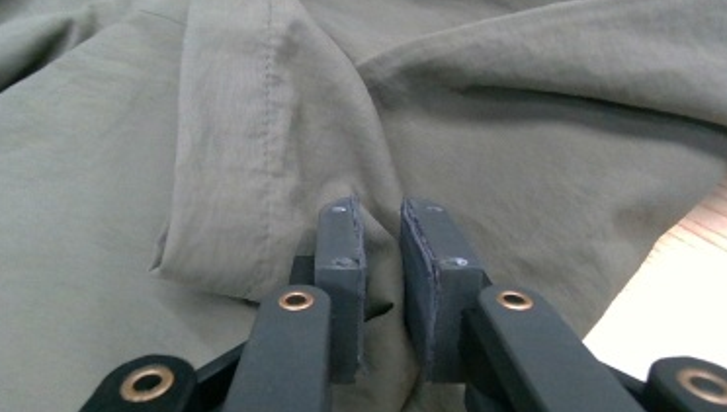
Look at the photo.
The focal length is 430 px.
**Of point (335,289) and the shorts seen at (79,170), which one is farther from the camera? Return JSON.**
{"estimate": "shorts seen at (79,170)"}

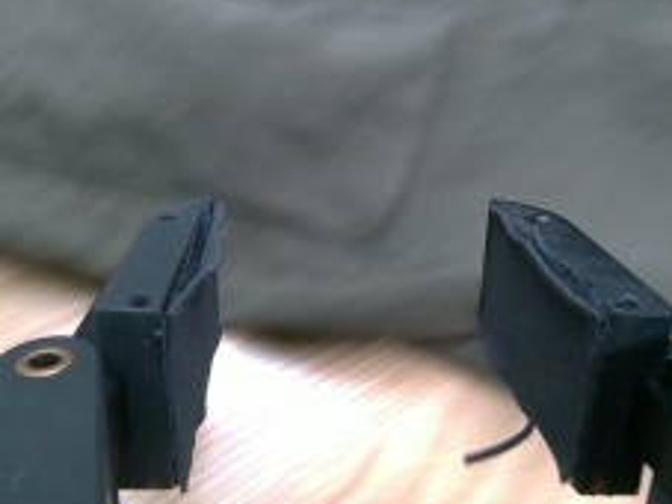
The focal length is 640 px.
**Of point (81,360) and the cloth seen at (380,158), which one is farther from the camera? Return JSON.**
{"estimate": "cloth seen at (380,158)"}

